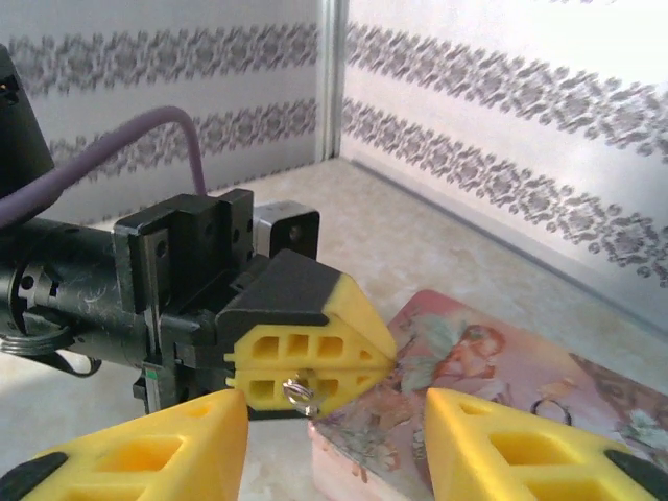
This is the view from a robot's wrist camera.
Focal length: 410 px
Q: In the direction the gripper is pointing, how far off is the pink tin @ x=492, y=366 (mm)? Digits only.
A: 174
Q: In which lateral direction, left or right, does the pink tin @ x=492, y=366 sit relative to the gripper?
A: right
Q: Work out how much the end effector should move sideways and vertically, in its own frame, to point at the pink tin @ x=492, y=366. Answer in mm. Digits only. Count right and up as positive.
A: (121, -140)
